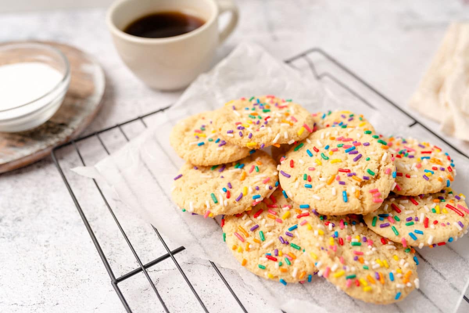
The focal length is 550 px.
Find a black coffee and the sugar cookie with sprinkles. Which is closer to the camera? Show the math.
Black coffee: at (163, 24), depth ≈ 46.3 cm
Sugar cookie with sprinkles: at (358, 258), depth ≈ 31.1 cm
Comparison: 31.1 < 46.3
Answer: sugar cookie with sprinkles
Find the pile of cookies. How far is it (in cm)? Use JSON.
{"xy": [317, 194], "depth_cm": 31.9}
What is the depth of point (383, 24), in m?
0.568
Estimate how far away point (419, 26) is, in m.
0.561
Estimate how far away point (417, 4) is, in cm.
59.6
